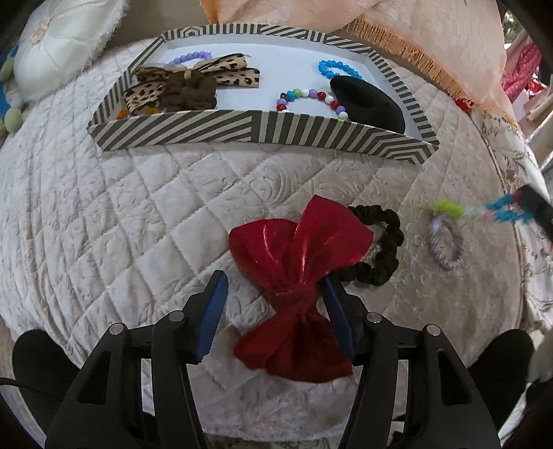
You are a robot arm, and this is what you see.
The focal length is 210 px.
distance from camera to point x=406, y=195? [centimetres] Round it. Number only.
17
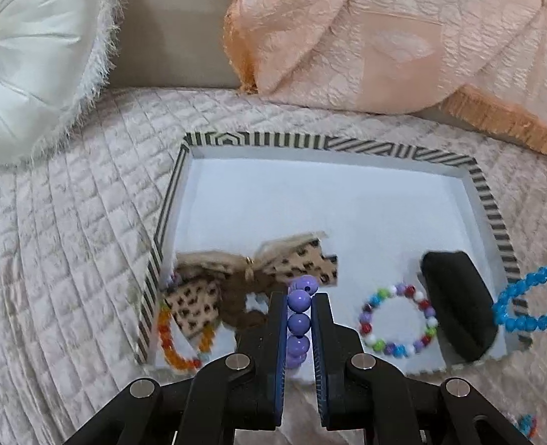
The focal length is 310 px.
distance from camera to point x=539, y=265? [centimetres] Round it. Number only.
27
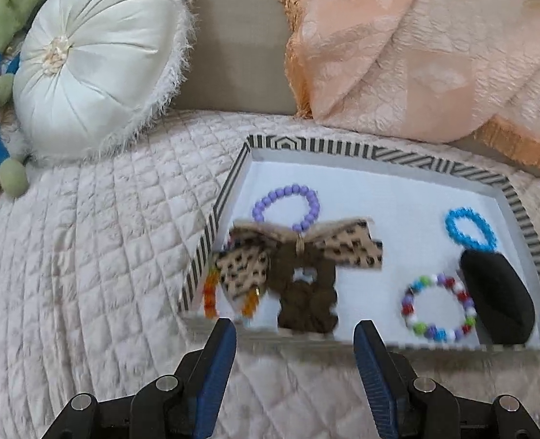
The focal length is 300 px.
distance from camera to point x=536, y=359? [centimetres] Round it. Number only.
17
